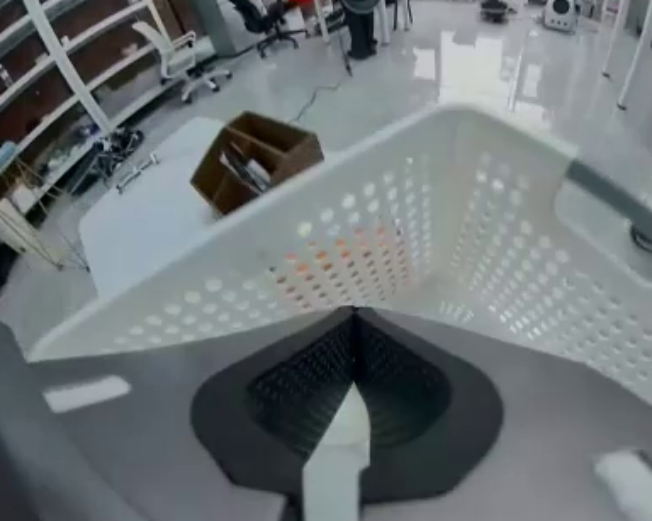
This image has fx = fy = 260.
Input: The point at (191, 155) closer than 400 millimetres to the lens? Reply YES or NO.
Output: NO
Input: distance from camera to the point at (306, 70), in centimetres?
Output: 172.9 centimetres
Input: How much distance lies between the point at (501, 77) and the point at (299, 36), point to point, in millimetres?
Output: 2445 millimetres
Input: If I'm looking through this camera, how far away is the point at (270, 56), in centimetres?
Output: 213.9 centimetres
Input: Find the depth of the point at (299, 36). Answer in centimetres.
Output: 229.6 centimetres
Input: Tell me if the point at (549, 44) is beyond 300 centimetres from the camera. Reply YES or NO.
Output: NO
